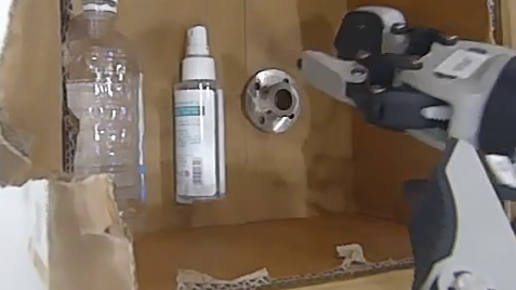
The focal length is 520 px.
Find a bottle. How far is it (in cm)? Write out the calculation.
Pixel: (200, 143)
Opposite edges: (197, 26), (201, 200)
Apparent span = √((201 - 197)² + (200 - 26)²) = 174 px
True span ≈ 13.8 cm
Depth = focal length × true span / apparent span = 520 × 13.8 / 174 = 41.2 cm
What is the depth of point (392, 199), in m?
0.446
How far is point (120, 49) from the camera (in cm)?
37.3
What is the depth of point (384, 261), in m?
0.309
